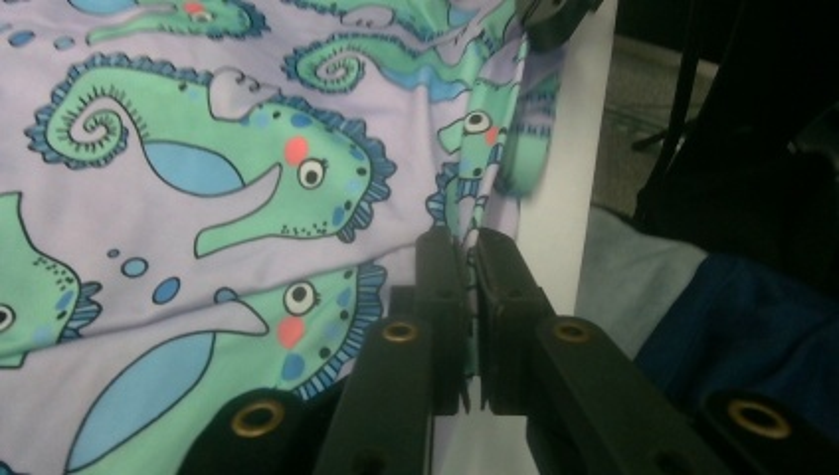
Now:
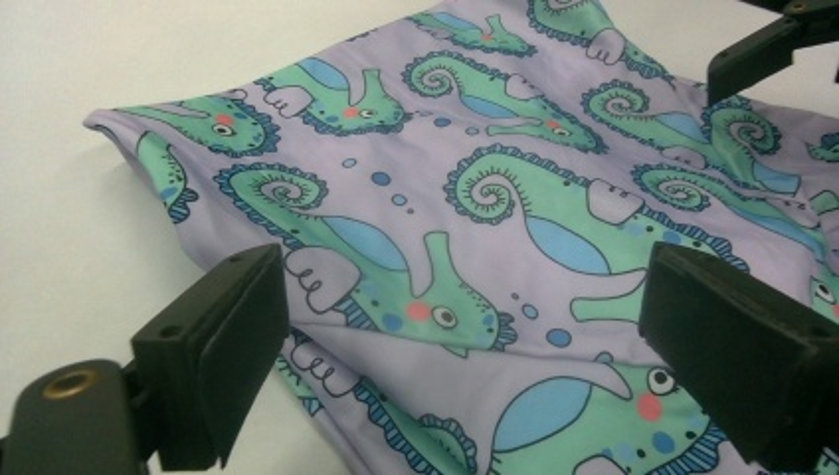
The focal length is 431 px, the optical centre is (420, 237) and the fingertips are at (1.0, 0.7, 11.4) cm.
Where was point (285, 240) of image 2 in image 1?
out of view
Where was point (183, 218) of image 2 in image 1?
out of view
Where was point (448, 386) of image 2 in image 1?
out of view
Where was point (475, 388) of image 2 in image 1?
[35, 403]
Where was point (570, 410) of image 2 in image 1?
[188, 375]
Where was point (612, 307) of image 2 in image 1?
[248, 226]
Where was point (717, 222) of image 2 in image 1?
[363, 100]
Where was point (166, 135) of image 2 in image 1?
out of view
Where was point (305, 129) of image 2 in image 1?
out of view
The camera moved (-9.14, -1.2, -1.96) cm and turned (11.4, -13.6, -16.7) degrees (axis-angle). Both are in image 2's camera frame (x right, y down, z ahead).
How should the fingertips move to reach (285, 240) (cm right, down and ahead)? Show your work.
In image 1: out of view, so can't triangulate
Estimated depth ≈ 14.3 cm
Right of the camera = (x - centre x) × depth / focal length = (285 - 420) × 14.3 / 431 = -4.5 cm
Down from the camera = (y - centre y) × depth / focal length = (240 - 237) × 14.3 / 431 = 0.1 cm
From the fingertips = (right, down, depth) - fingertips = (-4.5, 0.1, 14.3) - (1.0, 0.7, 11.4) = (-5.5, -0.6, 2.9) cm
Is that point where the fingertips would close? no
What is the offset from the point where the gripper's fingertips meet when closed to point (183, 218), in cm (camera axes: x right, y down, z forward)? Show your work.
In image 1: out of view, so can't triangulate
Estimated depth ≈ 12.8 cm
Right of the camera = (x - centre x) × depth / focal length = (183 - 420) × 12.8 / 431 = -7.0 cm
Down from the camera = (y - centre y) × depth / focal length = (218 - 237) × 12.8 / 431 = -0.6 cm
From the fingertips = (right, down, depth) - fingertips = (-7.0, -0.6, 12.8) - (1.0, 0.7, 11.4) = (-8.0, -1.3, 1.4) cm
Is that point where the fingertips would close? no
